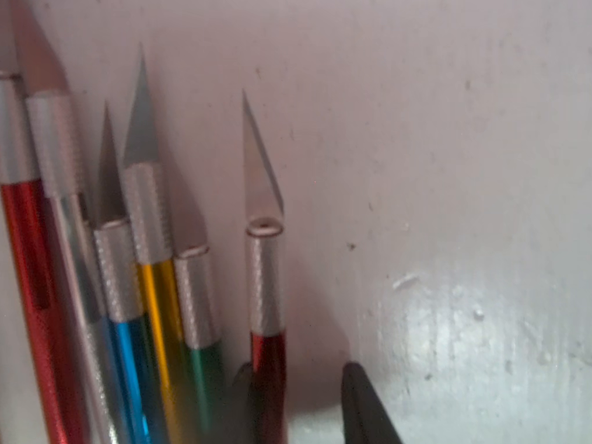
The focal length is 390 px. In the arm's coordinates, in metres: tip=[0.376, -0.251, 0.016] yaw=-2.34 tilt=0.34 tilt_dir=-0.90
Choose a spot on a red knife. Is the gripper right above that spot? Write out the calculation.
Red knife: at (267, 368)
Spot straight below the gripper: (299, 382)
Error right in the image ~ -0.007 m
Error up in the image ~ 0.007 m
Image right, in the arm's axes = (cos(yaw), sin(yaw)) = (cos(-2.34), sin(-2.34)) = (-0.696, -0.718)
Image up, in the arm's axes = (-sin(yaw), cos(yaw)) = (0.718, -0.696)
Move = error right * image right + error up * image up = -0.007 * (-0.696, -0.718) + 0.007 * (0.718, -0.696) = (0.010, 0.000) m
Target = tip + move = (0.376, -0.251) + (0.010, 0.000) = (0.386, -0.251) m
Distance to move = sqrt(0.010**2 + 0.000**2) = 0.010 m
Lined up (within 0.02 m)? 0.010 < 0.02, so yes
